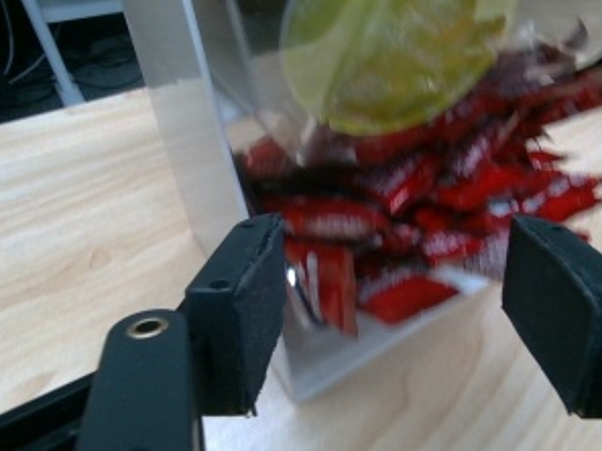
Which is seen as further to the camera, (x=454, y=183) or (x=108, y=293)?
(x=108, y=293)

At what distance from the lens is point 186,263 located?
0.259m

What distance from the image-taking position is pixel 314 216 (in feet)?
0.431

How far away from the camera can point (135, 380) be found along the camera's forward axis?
61 mm

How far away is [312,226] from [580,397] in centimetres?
8.1

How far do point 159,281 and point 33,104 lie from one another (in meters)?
1.574

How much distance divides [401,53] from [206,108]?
6.2 cm

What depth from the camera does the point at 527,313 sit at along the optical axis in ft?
0.282

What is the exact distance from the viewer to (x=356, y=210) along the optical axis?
0.128 meters

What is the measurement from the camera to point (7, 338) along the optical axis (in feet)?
0.752

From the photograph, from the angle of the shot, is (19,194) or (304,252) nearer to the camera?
(304,252)

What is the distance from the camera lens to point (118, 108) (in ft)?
1.229

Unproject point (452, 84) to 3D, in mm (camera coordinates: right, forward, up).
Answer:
(38, 107, 36)

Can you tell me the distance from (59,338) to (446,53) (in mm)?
220

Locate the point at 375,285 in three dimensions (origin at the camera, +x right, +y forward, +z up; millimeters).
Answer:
(22, 128, -18)

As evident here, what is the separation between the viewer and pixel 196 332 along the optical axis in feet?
0.244

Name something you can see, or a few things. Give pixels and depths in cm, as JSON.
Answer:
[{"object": "red sweets", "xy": [409, 222], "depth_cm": 13.8}, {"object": "yellow-green disc", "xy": [379, 47], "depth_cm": 8.7}]

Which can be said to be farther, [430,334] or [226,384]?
[430,334]
